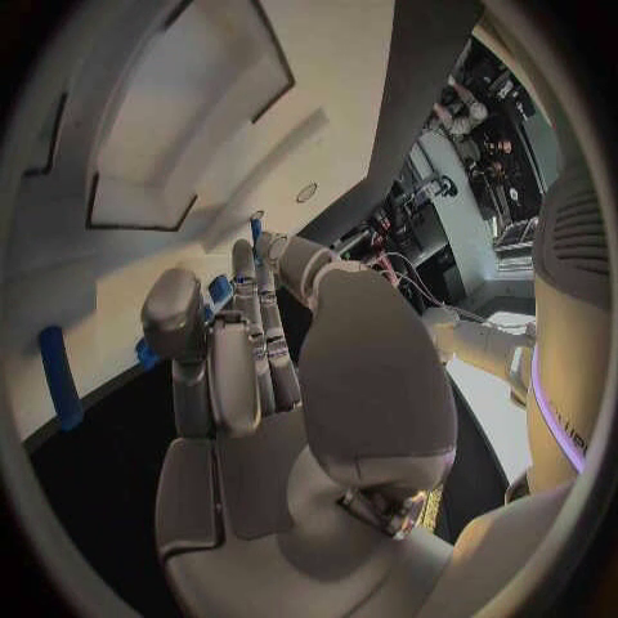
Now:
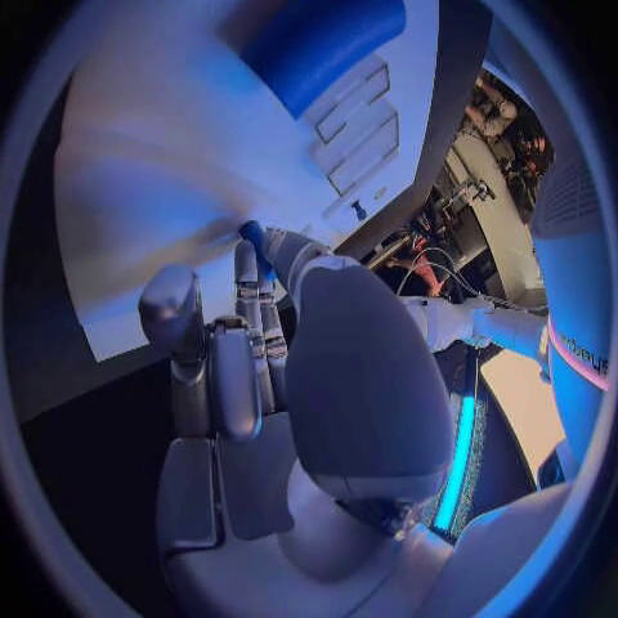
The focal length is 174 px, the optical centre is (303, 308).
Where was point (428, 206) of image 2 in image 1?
[387, 202]
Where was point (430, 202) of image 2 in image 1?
[390, 198]
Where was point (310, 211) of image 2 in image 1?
[168, 247]
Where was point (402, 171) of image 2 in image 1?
[345, 157]
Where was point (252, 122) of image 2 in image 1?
out of view
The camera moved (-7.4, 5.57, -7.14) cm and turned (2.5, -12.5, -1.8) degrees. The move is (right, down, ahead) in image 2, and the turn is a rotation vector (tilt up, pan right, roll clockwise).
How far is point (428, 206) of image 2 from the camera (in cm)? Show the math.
Same point in image 1: (387, 202)
Lens distortion: too large to triangulate
Depth by eye ≈ 52.2 cm
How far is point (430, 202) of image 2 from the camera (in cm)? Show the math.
Same point in image 1: (390, 198)
Lens distortion: too large to triangulate
Depth by eye ≈ 50.0 cm
